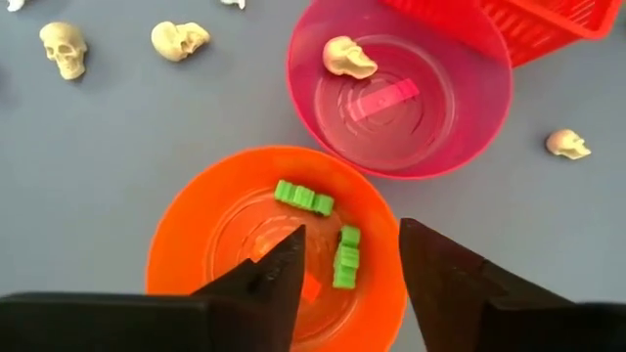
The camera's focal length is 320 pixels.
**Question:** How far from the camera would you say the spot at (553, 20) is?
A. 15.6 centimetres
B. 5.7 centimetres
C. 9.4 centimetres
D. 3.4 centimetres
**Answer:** A. 15.6 centimetres

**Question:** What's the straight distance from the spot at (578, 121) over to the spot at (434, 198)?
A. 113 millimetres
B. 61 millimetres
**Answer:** A. 113 millimetres

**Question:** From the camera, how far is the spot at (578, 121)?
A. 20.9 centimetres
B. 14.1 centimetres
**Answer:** A. 20.9 centimetres

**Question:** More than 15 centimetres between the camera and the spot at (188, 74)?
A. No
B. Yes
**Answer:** B. Yes

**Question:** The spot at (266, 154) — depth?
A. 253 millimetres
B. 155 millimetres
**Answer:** B. 155 millimetres

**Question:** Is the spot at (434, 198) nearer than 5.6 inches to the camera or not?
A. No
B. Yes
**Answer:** A. No

